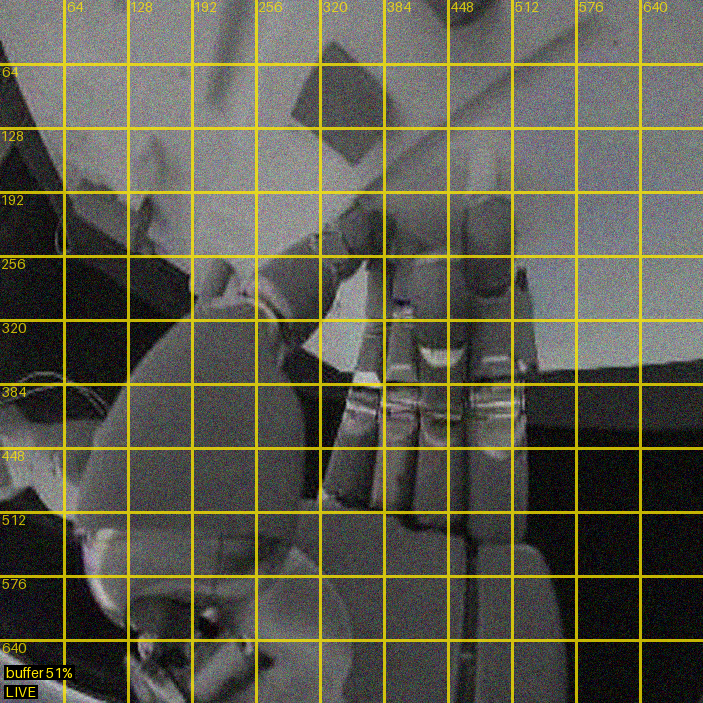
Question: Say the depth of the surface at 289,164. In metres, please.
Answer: 0.101 metres

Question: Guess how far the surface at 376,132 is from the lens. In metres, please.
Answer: 0.063 metres

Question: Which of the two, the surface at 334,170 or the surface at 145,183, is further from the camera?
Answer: the surface at 145,183

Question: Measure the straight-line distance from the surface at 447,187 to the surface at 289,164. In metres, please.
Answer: 0.061 metres

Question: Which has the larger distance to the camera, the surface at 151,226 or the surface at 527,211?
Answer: the surface at 151,226

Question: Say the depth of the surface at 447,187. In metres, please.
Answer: 0.095 metres

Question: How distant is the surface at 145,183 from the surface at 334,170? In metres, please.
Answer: 0.121 metres

